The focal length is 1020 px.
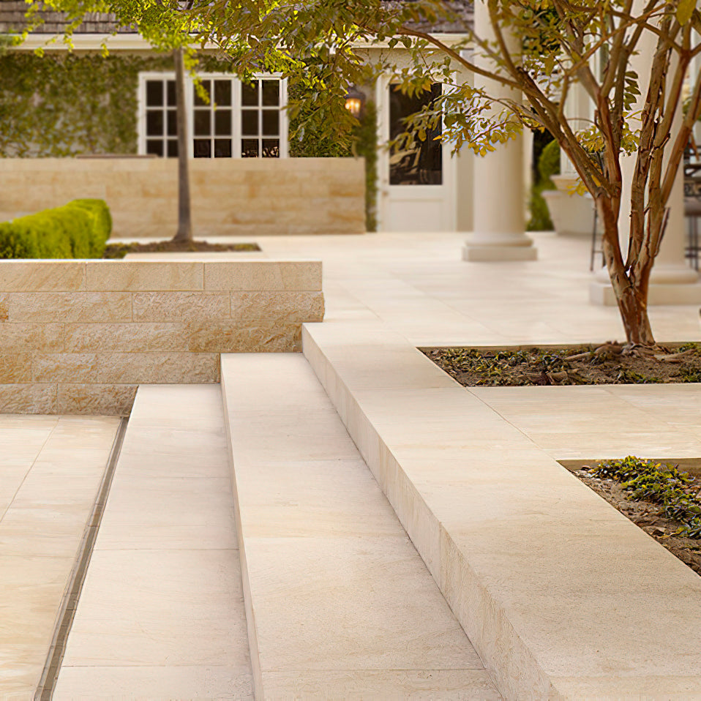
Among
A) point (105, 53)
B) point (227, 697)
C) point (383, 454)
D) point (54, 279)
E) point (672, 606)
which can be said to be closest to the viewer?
point (672, 606)

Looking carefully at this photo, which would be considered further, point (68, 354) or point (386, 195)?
point (386, 195)

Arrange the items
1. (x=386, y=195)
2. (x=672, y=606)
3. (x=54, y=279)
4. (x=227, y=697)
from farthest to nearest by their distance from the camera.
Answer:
(x=386, y=195) > (x=54, y=279) > (x=227, y=697) > (x=672, y=606)

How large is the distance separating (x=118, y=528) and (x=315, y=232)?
14.2 meters

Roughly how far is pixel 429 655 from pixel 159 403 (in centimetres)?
380

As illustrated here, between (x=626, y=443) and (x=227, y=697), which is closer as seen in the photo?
(x=227, y=697)

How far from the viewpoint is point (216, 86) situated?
1136 centimetres

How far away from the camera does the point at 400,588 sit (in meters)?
2.72

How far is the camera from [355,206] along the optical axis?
17.6 meters

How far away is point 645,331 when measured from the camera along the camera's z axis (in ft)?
16.9

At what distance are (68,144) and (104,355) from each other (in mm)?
13030

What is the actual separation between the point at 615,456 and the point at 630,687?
5.22 feet

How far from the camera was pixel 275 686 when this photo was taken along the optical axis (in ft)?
7.06

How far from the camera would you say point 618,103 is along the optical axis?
15.9ft

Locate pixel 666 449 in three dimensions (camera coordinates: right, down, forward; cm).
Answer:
(105, 33, 340)

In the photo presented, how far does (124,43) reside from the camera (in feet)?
57.9

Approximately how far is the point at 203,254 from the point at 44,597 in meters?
10.1

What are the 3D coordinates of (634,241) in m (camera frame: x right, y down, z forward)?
(1.38, -0.53, 4.99)

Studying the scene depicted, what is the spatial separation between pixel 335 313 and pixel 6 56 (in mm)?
13478

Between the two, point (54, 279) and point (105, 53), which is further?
point (105, 53)

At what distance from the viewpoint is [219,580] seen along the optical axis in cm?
326

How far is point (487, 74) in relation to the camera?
3.80m

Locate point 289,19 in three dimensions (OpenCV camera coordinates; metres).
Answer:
(-0.22, -1.22, 3.77)
